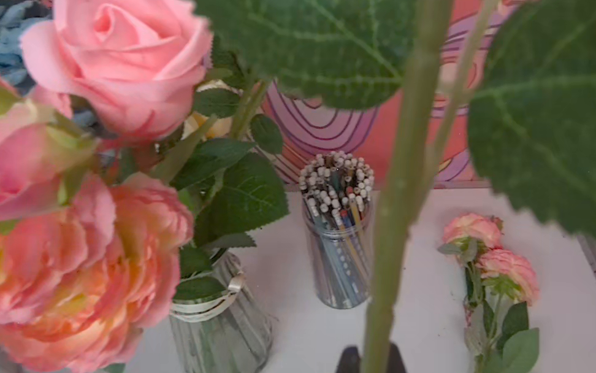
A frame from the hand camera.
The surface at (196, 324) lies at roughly forty-five centimetres from the camera.
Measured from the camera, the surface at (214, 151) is twenty-two centimetres away.
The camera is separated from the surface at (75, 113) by seventeen centimetres.
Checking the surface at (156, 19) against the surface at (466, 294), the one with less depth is the surface at (156, 19).
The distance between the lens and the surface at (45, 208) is twelve centimetres.
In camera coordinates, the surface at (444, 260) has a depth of fifty-eight centimetres.
